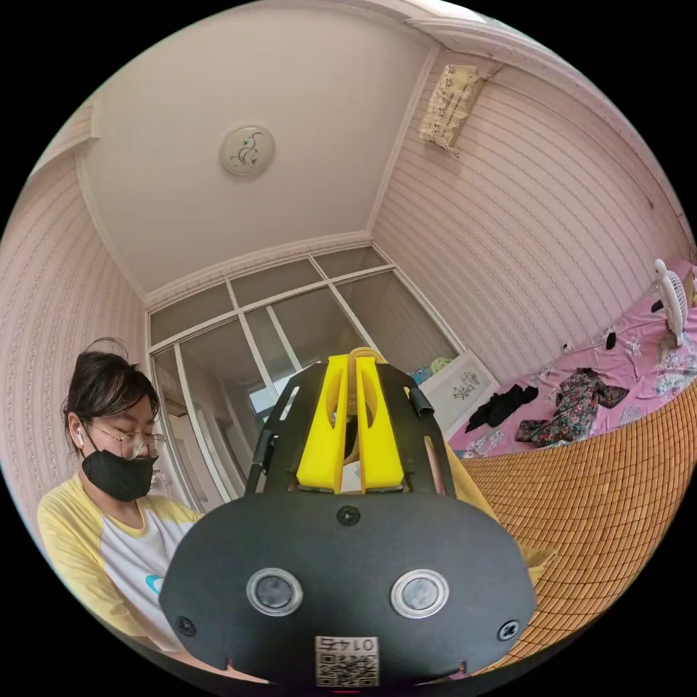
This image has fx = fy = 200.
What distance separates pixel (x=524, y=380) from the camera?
1.19 m
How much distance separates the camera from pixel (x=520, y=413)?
0.90 m
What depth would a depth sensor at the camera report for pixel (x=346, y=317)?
1.75 m
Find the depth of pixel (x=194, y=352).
1.38 m
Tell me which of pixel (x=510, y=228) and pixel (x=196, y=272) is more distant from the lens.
pixel (x=196, y=272)
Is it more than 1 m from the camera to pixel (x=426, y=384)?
yes
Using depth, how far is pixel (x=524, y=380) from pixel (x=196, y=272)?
2.85 m
